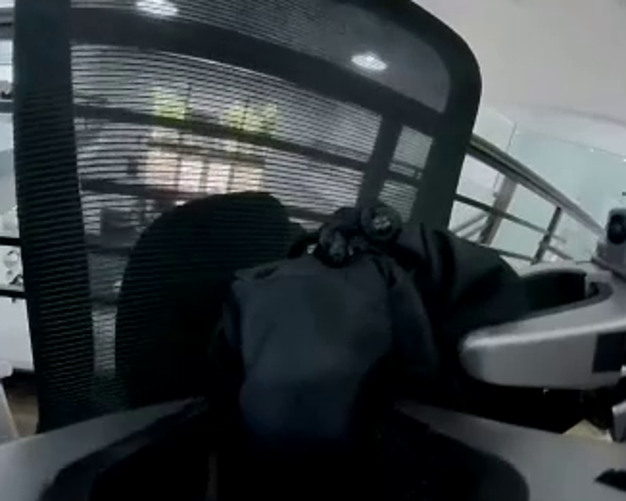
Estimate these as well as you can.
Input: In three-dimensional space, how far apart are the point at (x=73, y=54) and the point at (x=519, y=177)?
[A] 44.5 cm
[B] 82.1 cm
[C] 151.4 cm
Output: C
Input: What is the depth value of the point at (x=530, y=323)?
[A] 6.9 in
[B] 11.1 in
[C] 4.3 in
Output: C
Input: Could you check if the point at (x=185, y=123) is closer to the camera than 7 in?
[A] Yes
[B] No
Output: B
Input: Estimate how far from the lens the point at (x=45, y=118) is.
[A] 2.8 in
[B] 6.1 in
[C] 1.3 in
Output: B
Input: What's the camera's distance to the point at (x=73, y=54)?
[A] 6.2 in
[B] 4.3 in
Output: A
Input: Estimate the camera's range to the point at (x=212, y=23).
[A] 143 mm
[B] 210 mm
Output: B
